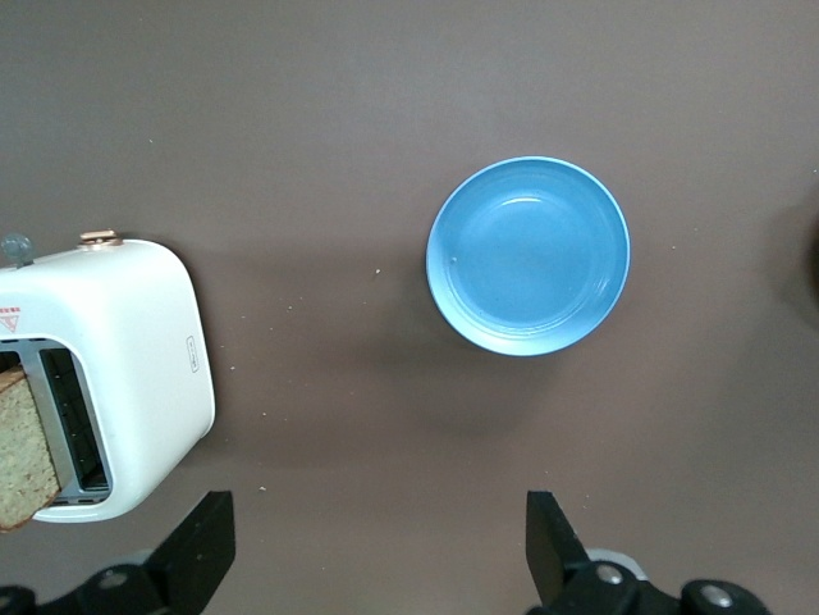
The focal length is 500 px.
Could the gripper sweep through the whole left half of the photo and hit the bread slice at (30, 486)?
yes

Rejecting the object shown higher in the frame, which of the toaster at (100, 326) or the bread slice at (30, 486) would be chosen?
the bread slice

